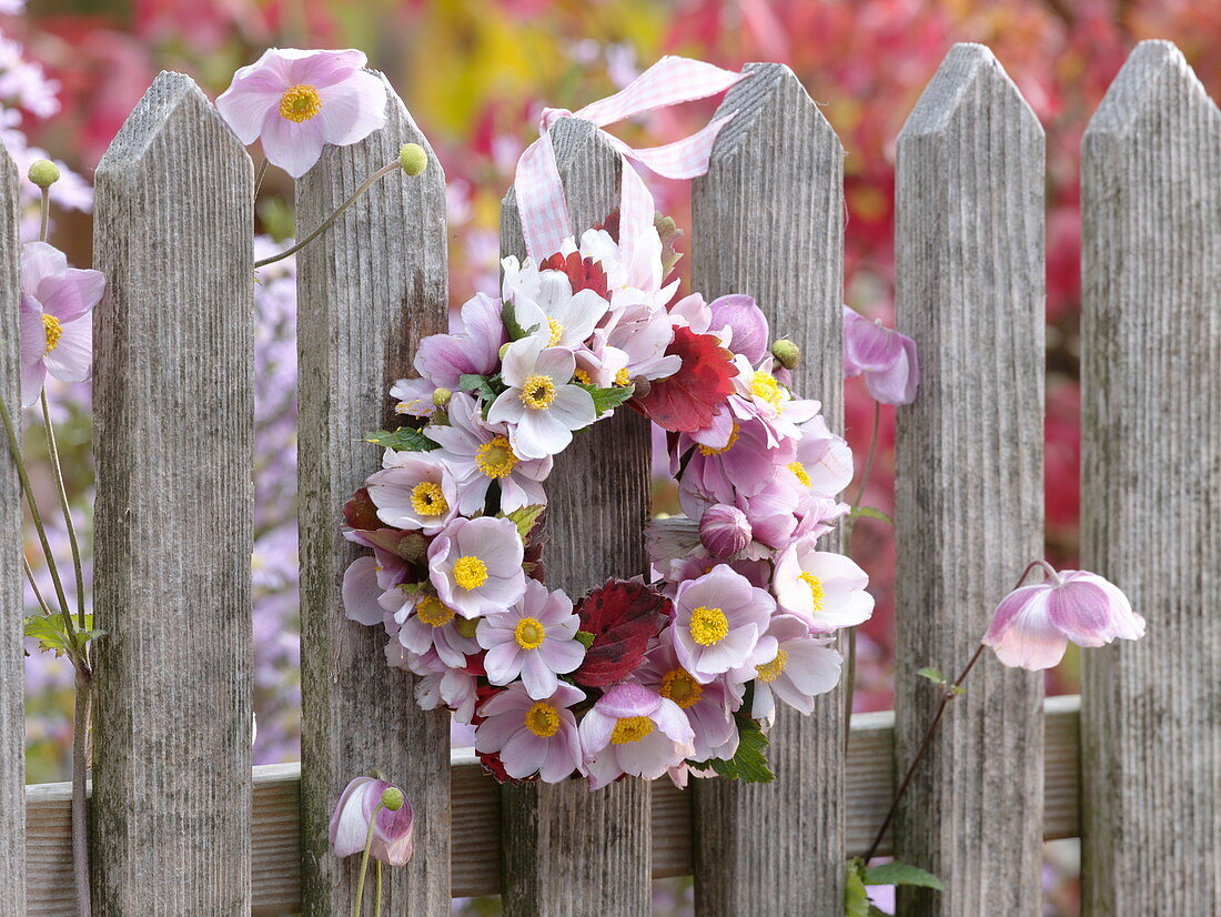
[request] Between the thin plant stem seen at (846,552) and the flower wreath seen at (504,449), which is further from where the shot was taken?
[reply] The thin plant stem.
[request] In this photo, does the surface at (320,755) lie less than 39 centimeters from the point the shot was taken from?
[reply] No.
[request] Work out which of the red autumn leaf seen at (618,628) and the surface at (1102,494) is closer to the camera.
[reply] The red autumn leaf seen at (618,628).
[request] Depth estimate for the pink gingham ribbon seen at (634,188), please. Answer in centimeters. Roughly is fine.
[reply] 72 centimeters.
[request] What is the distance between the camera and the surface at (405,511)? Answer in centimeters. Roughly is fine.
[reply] 68 centimeters.
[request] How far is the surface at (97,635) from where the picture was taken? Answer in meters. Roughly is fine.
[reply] 0.69 meters.
